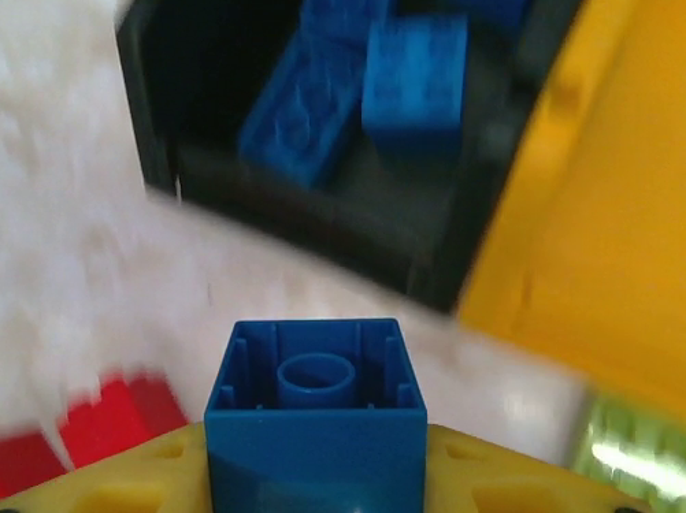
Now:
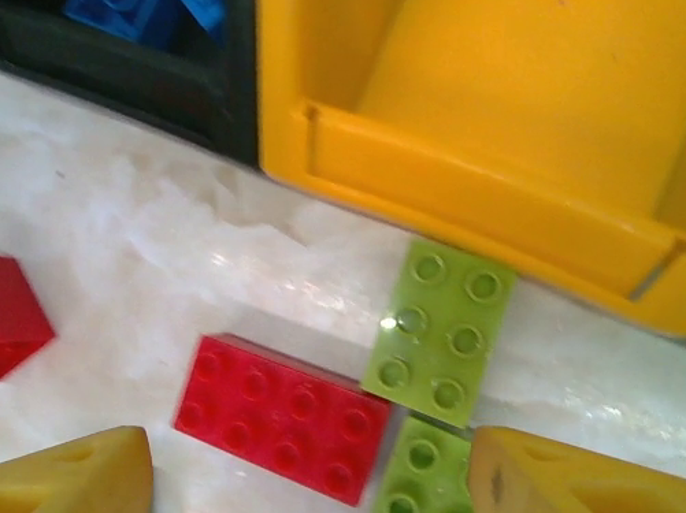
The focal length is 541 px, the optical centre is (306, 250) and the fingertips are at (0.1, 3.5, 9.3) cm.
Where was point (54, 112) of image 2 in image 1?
[205, 233]
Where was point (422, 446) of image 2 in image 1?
out of view
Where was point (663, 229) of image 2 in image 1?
out of view
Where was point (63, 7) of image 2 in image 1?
[237, 139]
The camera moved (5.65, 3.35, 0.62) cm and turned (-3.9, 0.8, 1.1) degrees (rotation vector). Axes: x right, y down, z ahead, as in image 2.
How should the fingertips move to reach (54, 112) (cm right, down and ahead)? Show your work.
Same point in image 1: (205, 233)
Lens distortion: small
Without the rotation = (205, 233) rotated by (3.9, -0.8, -1.1) degrees = (196, 198)
Shift in x = 196 - 54 = 142 px
Pixels from centre = 196 - 306 = -110 px
Depth = (focal length · move right - pixels from centre · move ahead) / shift = (541 · 5.65 - (-110) · 0.62) / 142 = (3056.65 - (-68.2)) / 142 = 3124.85 / 142 = 22.0 cm
Right of the camera ≈ -10.4 cm
Down from the camera ≈ -5.7 cm
Offset = (right, down, depth) - fingertips = (-10.4, -5.7, 22.0) - (0.1, 3.5, 9.3) = (-10.5, -9.2, 12.7) cm
Would the fingertips close on that exact spot? no
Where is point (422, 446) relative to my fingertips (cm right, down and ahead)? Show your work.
Same point in image 1: out of view, so can't triangulate
Estimated depth ≈ 15.3 cm
Right of the camera = (x - centre x) · depth / focal length = (422 - 306) · 15.3 / 541 = 3.3 cm
Down from the camera = (y - centre y) · depth / focal length = (446 - 250) · 15.3 / 541 = 5.5 cm
Offset = (right, down, depth) - fingertips = (3.3, 5.5, 15.3) - (0.1, 3.5, 9.3) = (3.2, 2.0, 6.0) cm
Would the fingertips close on that exact spot? no
